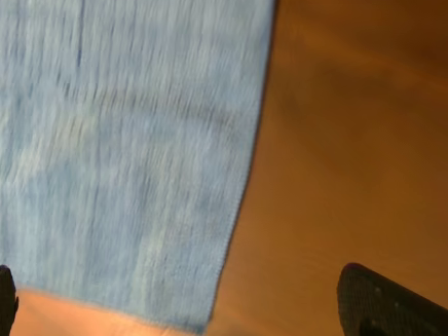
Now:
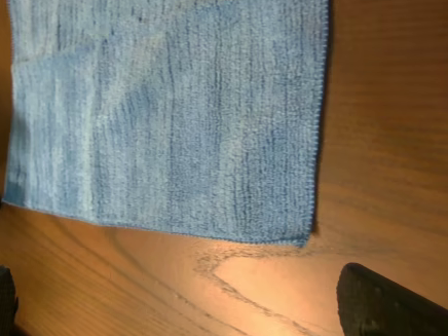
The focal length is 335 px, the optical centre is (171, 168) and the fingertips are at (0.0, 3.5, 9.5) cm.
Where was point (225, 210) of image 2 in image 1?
[140, 294]
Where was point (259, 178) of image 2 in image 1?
[173, 275]
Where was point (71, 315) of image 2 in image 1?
out of view
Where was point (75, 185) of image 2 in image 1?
out of view
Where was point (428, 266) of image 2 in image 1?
out of view
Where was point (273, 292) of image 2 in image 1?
out of view
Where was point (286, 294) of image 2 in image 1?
out of view
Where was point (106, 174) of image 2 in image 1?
[13, 237]
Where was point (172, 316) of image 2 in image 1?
out of view
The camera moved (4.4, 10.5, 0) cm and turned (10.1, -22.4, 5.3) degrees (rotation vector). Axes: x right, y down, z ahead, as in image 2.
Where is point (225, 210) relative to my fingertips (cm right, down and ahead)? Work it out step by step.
Same point in image 1: (140, 294)
Lens distortion: small
Corrected for the turn = (140, 294) rotated by (-10.1, 22.4, -5.3) degrees = (295, 373)
Shift in y = 373 - 210 = 163 px
Pixels from centre = 373 - 168 = 205 px
Depth = (focal length * move down - pixels from centre * move ahead) / shift = (335 * 10.5 - 205 * 0) / 163 = (3517.5 - 0) / 163 = 3517.5 / 163 = 21.6 cm
Right of the camera = (x - centre x) * depth / focal length = (225 - 171) * 21.6 / 335 = 3.5 cm
Down from the camera = (y - centre y) * depth / focal length = (210 - 168) * 21.6 / 335 = 2.7 cm
Offset = (right, down, depth) - fingertips = (3.5, 2.7, 21.6) - (0.0, 3.5, 9.5) = (3.5, -0.8, 12.1) cm
Between the fingers? no
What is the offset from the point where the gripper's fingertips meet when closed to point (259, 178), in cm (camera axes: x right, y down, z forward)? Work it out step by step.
Same point in image 1: (173, 275)
Lens distortion: small
Corrected for the turn = (173, 275) rotated by (-10.1, 22.4, -5.3) degrees = (333, 352)
Shift in y = 352 - 178 = 174 px
Pixels from centre = 352 - 168 = 184 px
Depth = (focal length * move down - pixels from centre * move ahead) / shift = (335 * 10.5 - 184 * 0) / 174 = (3517.5 - 0) / 174 = 3517.5 / 174 = 20.2 cm
Right of the camera = (x - centre x) * depth / focal length = (259 - 171) * 20.2 / 335 = 5.3 cm
Down from the camera = (y - centre y) * depth / focal length = (178 - 168) * 20.2 / 335 = 0.6 cm
Offset = (right, down, depth) - fingertips = (5.3, 0.6, 20.2) - (0.0, 3.5, 9.5) = (5.3, -2.9, 10.7) cm
Between the fingers? no
